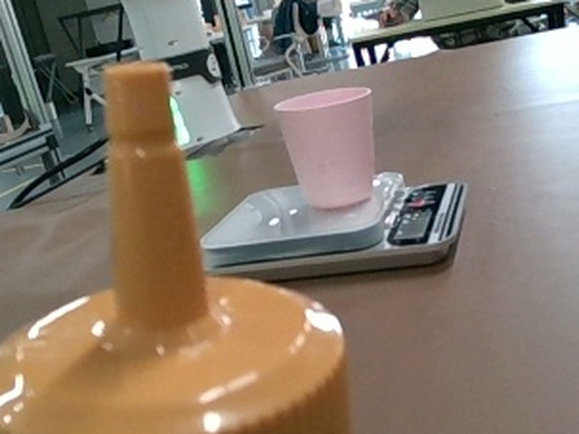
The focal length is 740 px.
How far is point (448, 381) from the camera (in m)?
0.380
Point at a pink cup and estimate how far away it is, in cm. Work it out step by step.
Pixel: (325, 125)
Edge pixels: (292, 156), (372, 141)
Size in the image = sqrt((372 - 292)^2 + (156 - 141)^2) = 81 px
Real size ≈ 6.3 cm
Depth = focal length * real size / size in the image = 740 * 6.3 / 81 = 57.6 cm
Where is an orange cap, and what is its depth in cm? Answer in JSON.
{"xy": [165, 417], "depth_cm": 8.6}
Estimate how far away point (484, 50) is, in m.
1.612
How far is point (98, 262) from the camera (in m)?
0.692
